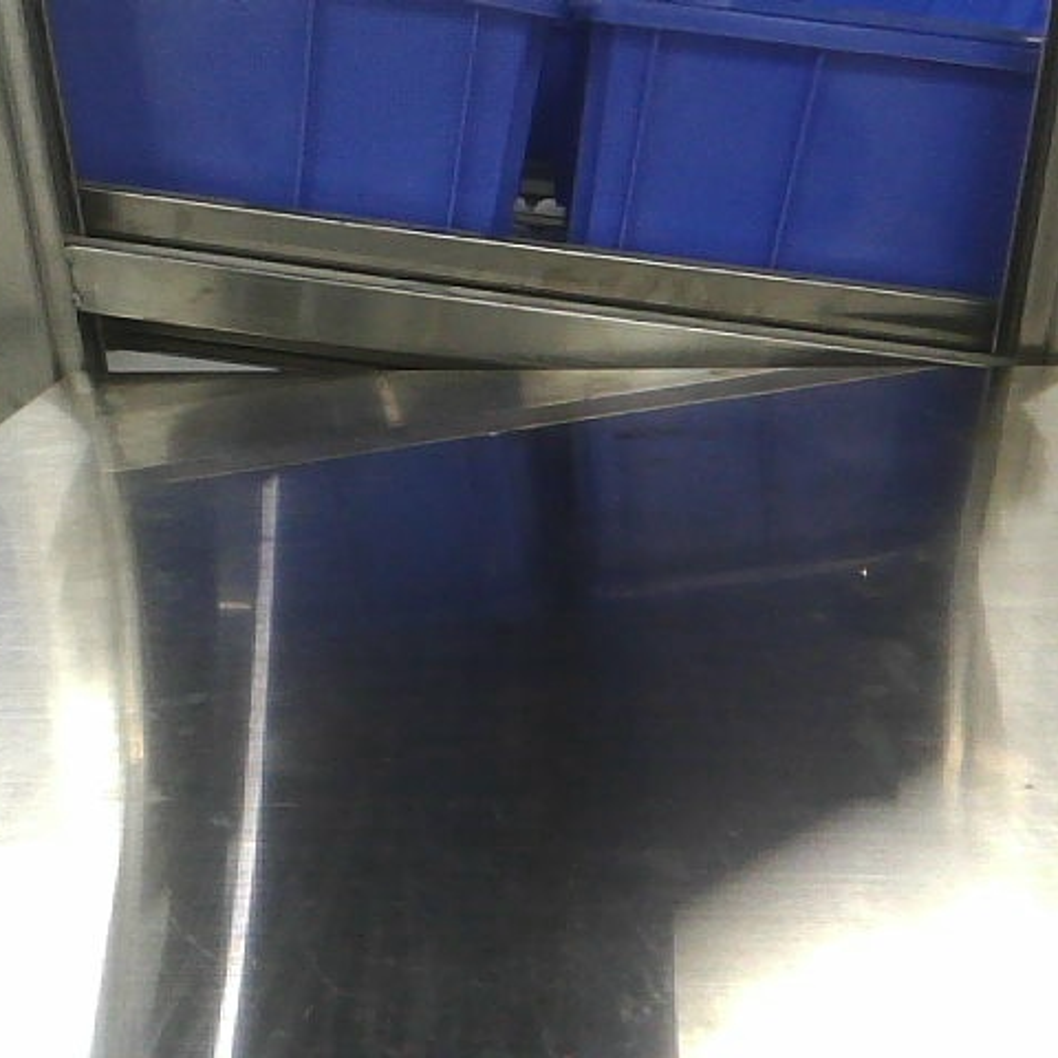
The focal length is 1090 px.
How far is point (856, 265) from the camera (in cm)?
71.4
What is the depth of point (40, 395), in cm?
66.9
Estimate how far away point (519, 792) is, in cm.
29.4
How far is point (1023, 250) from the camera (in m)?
0.659
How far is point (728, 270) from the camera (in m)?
0.702
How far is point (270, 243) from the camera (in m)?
0.683
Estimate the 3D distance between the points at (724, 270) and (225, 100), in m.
0.336
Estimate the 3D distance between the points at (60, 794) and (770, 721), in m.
0.203
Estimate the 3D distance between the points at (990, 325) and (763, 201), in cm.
16.3
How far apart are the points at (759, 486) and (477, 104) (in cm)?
31.9
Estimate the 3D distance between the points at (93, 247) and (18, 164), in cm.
6.4
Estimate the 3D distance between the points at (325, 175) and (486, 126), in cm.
11.0
